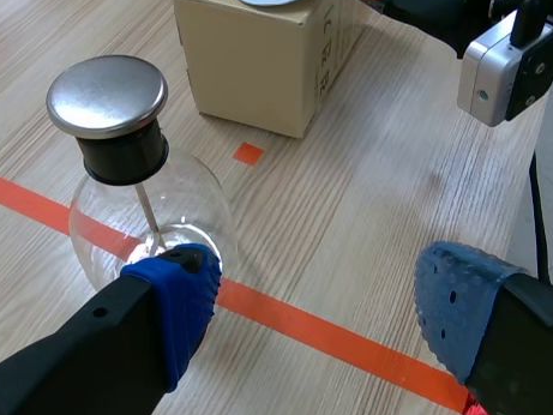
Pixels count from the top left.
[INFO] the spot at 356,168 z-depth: 376 mm
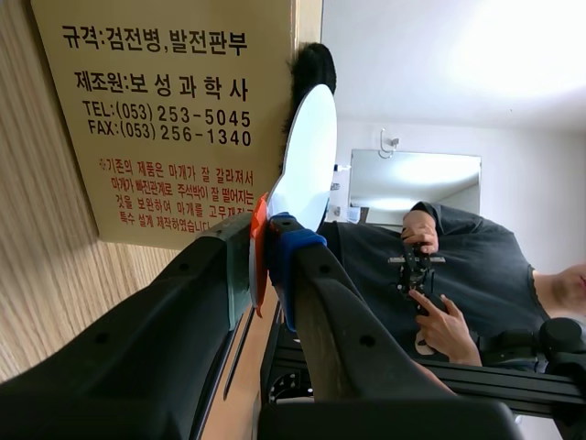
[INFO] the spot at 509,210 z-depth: 2470 mm
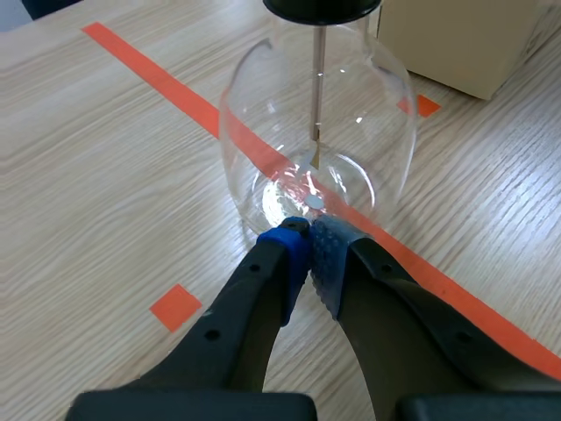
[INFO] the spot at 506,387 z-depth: 54 mm
